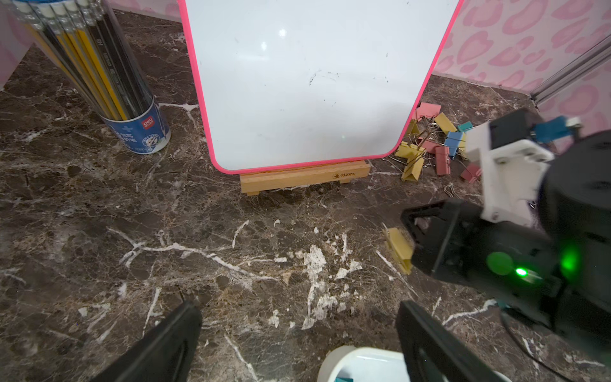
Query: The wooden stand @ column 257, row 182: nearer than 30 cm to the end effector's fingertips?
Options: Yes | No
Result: Yes
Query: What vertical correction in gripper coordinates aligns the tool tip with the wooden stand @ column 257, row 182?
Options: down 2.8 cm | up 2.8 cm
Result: down 2.8 cm
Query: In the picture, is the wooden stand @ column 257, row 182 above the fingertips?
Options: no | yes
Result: yes
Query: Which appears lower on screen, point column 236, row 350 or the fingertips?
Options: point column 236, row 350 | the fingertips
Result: point column 236, row 350
